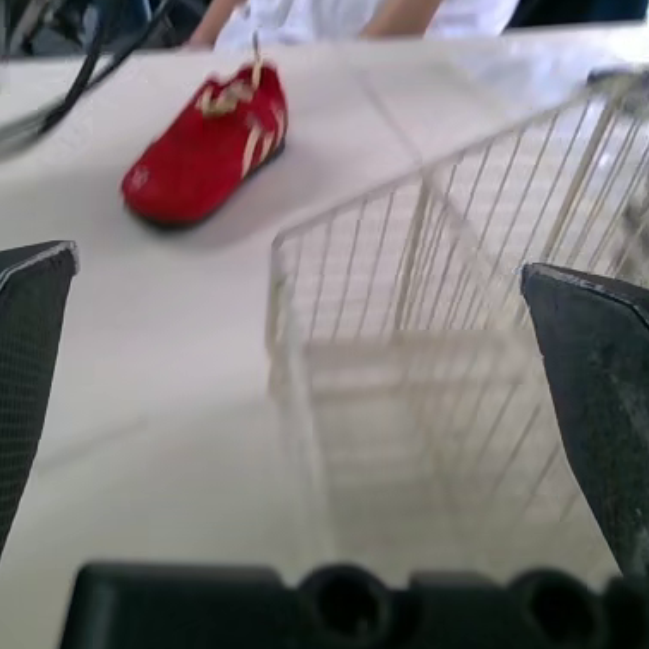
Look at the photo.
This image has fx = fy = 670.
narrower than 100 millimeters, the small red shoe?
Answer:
yes
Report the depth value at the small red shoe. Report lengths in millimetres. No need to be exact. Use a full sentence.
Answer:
The distance between the lens and the small red shoe is 476 millimeters.
